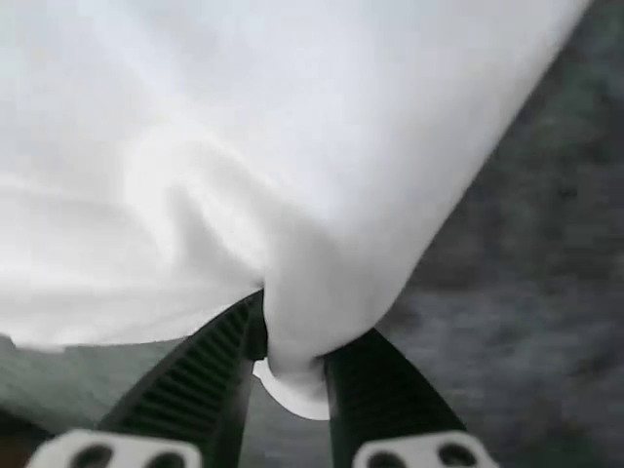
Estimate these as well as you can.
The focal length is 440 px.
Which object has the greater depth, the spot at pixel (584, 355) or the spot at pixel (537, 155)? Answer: spot at pixel (584, 355)
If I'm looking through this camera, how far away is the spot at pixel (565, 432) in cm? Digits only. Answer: 16.9
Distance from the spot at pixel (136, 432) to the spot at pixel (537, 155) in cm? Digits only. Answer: 9.6
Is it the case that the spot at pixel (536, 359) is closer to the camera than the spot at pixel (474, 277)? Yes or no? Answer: no
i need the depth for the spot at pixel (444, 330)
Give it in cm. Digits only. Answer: 13.8
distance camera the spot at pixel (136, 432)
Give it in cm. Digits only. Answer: 7.9
